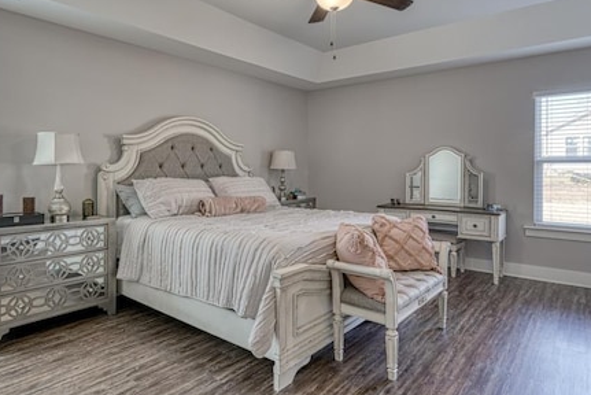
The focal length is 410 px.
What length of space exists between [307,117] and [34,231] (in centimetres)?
444

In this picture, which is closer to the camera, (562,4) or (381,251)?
(381,251)

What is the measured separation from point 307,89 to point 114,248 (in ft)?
13.0

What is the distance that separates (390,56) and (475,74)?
104cm

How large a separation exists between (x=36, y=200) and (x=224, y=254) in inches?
74.7

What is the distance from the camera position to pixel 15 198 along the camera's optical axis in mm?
3194

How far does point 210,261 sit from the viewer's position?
2.74 metres

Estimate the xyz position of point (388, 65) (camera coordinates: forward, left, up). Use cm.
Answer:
(513, -116, 168)

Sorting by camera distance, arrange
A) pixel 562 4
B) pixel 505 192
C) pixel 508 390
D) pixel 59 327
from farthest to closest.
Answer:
pixel 505 192, pixel 562 4, pixel 59 327, pixel 508 390

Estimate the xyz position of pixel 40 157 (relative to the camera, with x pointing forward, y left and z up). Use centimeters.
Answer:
(306, 202, 32)

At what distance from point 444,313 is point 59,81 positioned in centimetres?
377

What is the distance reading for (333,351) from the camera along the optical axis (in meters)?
2.82

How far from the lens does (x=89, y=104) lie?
3.64 meters

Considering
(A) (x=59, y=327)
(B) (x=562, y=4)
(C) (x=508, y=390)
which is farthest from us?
(B) (x=562, y=4)

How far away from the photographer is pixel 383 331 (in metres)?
3.24

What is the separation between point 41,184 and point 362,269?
109 inches

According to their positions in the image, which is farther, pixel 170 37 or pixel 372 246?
pixel 170 37

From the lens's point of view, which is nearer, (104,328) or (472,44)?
(104,328)

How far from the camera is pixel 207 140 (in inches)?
185

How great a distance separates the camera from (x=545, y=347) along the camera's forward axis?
10.1 ft

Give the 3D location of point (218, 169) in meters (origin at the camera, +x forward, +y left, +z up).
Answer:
(4.81, 0.94, 0.35)

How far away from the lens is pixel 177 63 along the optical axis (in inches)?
173

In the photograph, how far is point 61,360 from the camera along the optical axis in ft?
8.66
